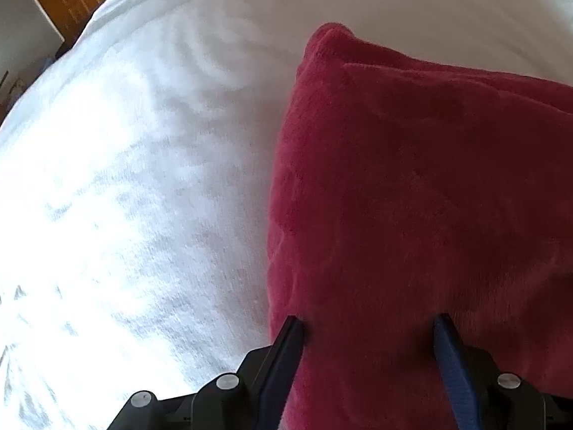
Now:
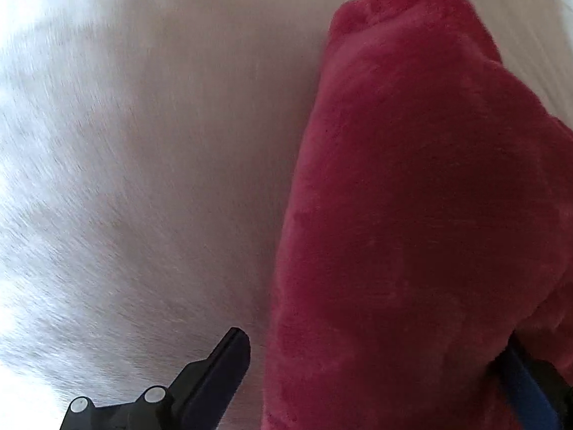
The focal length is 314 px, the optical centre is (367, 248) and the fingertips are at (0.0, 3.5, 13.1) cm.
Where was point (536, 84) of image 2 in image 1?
[503, 50]
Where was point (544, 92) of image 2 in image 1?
[514, 54]
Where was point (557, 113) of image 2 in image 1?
[533, 66]
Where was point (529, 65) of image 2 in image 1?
[490, 36]
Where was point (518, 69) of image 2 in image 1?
[476, 46]
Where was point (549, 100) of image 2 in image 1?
[522, 58]
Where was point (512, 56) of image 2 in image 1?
[469, 37]
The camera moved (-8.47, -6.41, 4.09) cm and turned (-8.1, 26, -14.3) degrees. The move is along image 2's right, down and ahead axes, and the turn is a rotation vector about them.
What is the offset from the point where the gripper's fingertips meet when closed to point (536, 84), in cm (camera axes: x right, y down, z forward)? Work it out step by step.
Same point in image 1: (503, 50)
Lens distortion: large, but it has little effect on this depth
Corrected for the turn = (503, 50) rotated by (8.1, -26, 14.3) degrees = (407, 34)
Parallax in x = 407 - 536 = -129 px
Pixels from centre = 407 - 367 = 40 px
Depth = (focal length · move right - pixels from centre · move ahead) / parallax = (314 · (-8.47) - 40 · 4.09) / (-129) = (-2659.58 - 163.6) / (-129) = -2823.18 / (-129) = 21.9 cm
Right of the camera ≈ 14.9 cm
Down from the camera ≈ -14.4 cm
Offset = (right, down, depth) - fingertips = (14.9, -14.4, 21.9) - (0.0, 3.5, 13.1) = (14.9, -17.9, 8.8) cm
Is that point where the fingertips would close? no
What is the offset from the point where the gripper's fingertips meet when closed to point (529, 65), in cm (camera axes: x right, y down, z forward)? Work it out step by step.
Same point in image 1: (490, 36)
Lens distortion: large, but it has little effect on this depth
Corrected for the turn = (490, 36) rotated by (8.1, -26, 14.3) degrees = (400, 13)
Parallax in x = 400 - 529 = -129 px
Pixels from centre = 400 - 367 = 33 px
Depth = (focal length · move right - pixels from centre · move ahead) / parallax = (314 · (-8.47) - 33 · 4.09) / (-129) = (-2659.58 - 134.97) / (-129) = -2794.55 / (-129) = 21.7 cm
Right of the camera ≈ 14.5 cm
Down from the camera ≈ -16.2 cm
Offset = (right, down, depth) - fingertips = (14.5, -16.2, 21.7) - (0.0, 3.5, 13.1) = (14.5, -19.7, 8.6) cm
Is that point where the fingertips would close? no
